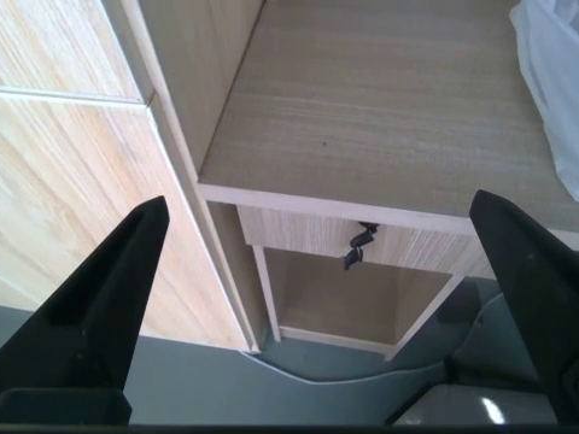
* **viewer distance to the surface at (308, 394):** 78.8 centimetres
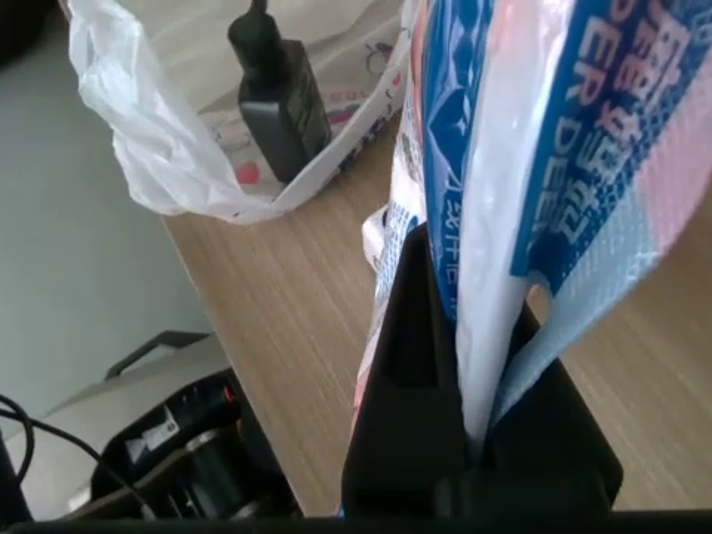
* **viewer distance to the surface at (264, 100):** 33.3 centimetres
